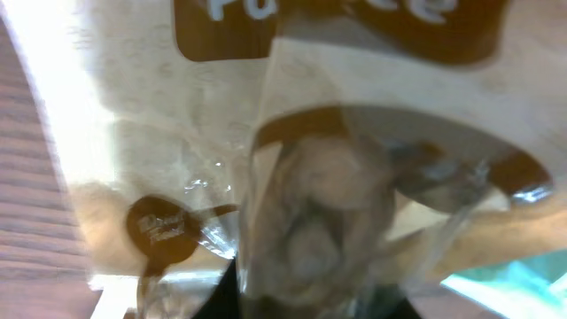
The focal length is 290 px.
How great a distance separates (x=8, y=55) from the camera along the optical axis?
2.95 inches

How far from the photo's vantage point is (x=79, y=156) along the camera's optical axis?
0.290ft

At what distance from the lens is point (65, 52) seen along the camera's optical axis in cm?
7.4

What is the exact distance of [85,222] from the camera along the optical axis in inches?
3.91

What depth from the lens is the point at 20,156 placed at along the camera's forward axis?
0.088 m

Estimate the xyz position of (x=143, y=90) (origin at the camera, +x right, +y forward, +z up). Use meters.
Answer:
(-0.040, 0.081, 0.020)

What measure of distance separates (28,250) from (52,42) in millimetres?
78

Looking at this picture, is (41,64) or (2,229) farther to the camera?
(2,229)

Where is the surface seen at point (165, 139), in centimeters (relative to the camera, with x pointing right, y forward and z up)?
(-3.7, 8.8, 0.6)

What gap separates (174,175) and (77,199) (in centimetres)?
3.5

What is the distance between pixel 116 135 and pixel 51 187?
0.101ft

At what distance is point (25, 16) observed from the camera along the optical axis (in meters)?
0.070

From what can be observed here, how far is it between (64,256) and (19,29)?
0.078m

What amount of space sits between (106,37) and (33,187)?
5.8 cm

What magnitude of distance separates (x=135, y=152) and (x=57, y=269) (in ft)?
0.204

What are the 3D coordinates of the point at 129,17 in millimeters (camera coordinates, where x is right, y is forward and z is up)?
(-39, 71, 36)

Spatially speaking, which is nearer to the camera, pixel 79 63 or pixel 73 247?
pixel 79 63

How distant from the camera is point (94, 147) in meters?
0.087

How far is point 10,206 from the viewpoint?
0.095 meters

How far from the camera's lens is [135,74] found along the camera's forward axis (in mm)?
79
